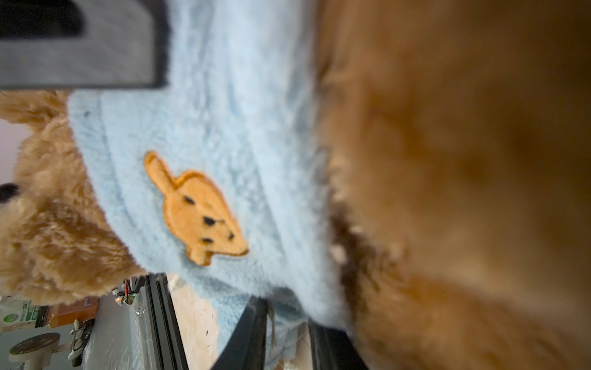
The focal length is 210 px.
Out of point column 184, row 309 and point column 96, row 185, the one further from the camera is point column 184, row 309.
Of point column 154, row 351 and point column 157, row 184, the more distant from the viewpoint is point column 154, row 351.
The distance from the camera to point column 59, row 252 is 76 millimetres.
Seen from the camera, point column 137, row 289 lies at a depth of 314 millimetres.
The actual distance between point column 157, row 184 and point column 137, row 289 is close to 351 millimetres.
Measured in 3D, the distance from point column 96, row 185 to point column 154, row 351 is 280 millimetres.
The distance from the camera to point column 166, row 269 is 80 millimetres.
